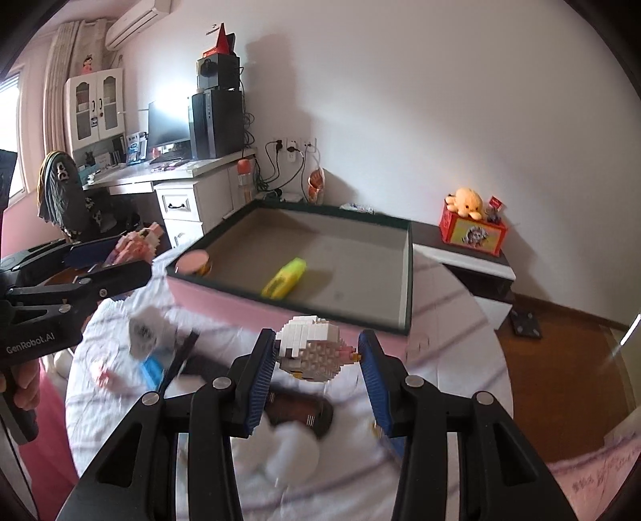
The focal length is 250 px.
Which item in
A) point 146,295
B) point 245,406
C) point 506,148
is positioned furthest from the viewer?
point 506,148

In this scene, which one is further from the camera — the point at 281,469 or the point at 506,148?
the point at 506,148

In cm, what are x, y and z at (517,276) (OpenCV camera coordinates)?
(129.8, 1.1, 120.2)

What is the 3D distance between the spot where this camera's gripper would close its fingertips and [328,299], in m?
0.171

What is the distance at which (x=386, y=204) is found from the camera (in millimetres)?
1280

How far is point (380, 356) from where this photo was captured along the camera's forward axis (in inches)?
3.58

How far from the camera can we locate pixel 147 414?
5.3 cm

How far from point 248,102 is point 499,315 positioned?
5.916ft

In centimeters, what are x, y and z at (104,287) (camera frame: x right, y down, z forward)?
(-11.8, 0.7, 10.0)

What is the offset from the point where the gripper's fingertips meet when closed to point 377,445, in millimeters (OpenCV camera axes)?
(49, 102, 32)

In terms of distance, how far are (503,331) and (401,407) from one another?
1.533m

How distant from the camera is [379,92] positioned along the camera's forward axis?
37.32 inches

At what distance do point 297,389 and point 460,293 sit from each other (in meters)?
0.261

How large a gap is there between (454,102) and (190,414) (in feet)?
4.544

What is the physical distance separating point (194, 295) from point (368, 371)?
0.233 m

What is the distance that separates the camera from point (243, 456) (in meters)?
0.124

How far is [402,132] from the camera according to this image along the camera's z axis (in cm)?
103.2

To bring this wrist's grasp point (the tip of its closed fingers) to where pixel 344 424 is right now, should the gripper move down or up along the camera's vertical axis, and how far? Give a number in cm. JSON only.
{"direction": "down", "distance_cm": 8.8}

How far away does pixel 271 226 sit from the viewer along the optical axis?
44.5 cm

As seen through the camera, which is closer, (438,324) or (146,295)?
(438,324)

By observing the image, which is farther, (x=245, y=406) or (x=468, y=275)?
(x=468, y=275)

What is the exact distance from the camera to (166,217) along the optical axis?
3.580 ft

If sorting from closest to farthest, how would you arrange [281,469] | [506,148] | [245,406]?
[245,406], [281,469], [506,148]

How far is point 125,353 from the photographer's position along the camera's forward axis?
21.4 cm

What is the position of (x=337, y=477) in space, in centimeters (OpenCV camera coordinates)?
(1.6, 15.3, 13.9)

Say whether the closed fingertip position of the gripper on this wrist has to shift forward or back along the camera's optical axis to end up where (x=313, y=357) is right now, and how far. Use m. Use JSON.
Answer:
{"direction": "back", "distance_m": 0.031}

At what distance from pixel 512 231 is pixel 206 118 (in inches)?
68.73
